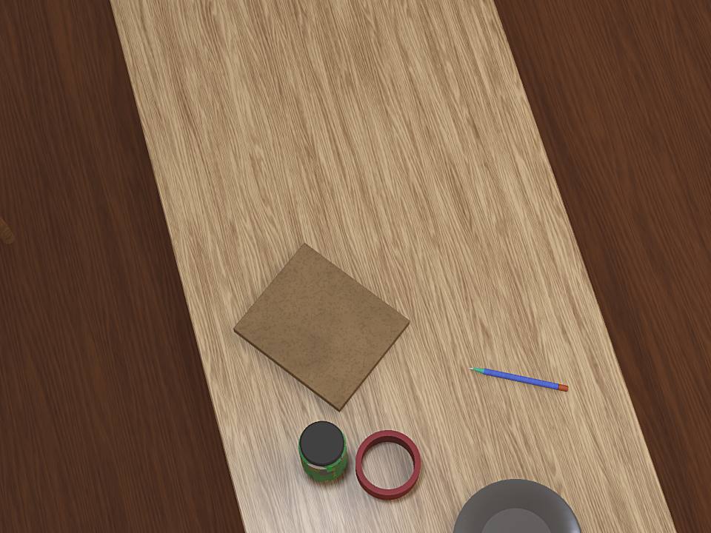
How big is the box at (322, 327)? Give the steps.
True span ≈ 20.0 cm
Edge pixels: (268, 285), (375, 367)
Apparent span = sqrt((375 - 268)^2 + (367 - 285)^2) = 135 px
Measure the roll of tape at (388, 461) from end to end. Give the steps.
True span ≈ 9.8 cm
Edge pixels: (388, 430), (388, 500)
Apparent span = 500 - 430 = 70 px
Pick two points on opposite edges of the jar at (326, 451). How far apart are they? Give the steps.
True span ≈ 6.3 cm
Edge pixels: (299, 451), (346, 451)
Apparent span = 346 - 299 = 47 px
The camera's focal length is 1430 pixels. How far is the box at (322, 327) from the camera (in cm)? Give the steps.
Depth = focal length * true span / apparent span = 1430 * 20.0 / 135 = 211.9 cm
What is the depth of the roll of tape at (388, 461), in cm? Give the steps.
Depth = focal length * true span / apparent span = 1430 * 9.8 / 70 = 200.2 cm
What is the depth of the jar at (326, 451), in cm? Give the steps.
Depth = focal length * true span / apparent span = 1430 * 6.3 / 47 = 191.7 cm
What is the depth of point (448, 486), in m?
2.056
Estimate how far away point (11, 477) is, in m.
2.985
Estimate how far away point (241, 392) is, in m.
2.098
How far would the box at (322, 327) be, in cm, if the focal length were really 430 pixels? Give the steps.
Depth = focal length * true span / apparent span = 430 * 20.0 / 135 = 63.7 cm
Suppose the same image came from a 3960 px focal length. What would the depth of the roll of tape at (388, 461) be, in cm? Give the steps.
Depth = focal length * true span / apparent span = 3960 * 9.8 / 70 = 554.4 cm
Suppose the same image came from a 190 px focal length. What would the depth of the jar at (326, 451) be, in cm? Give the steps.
Depth = focal length * true span / apparent span = 190 * 6.3 / 47 = 25.5 cm
